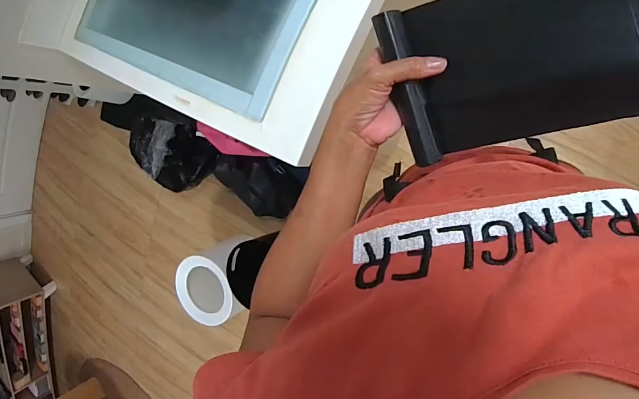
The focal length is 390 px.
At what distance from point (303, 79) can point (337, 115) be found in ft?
0.39

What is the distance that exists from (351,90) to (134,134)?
1.28 metres

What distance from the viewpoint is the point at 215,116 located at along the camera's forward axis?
0.48 meters

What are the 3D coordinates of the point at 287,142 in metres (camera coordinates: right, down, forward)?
(-0.039, -0.065, 0.456)

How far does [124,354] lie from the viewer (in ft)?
6.04

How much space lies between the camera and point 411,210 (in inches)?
8.82

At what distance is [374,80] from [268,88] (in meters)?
0.18

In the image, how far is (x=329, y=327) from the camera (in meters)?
0.18

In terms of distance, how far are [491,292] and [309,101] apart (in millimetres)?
336

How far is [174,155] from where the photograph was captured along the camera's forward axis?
4.382 feet

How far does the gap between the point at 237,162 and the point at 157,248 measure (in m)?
0.73

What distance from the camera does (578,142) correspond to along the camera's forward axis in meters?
1.04

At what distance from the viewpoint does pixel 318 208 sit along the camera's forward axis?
0.36 m

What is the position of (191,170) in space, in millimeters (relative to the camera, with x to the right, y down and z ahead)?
(-446, -98, 1307)

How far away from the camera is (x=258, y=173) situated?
3.817 ft

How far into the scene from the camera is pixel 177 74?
495 millimetres

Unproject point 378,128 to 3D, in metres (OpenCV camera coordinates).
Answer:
(0.051, -0.063, 0.342)
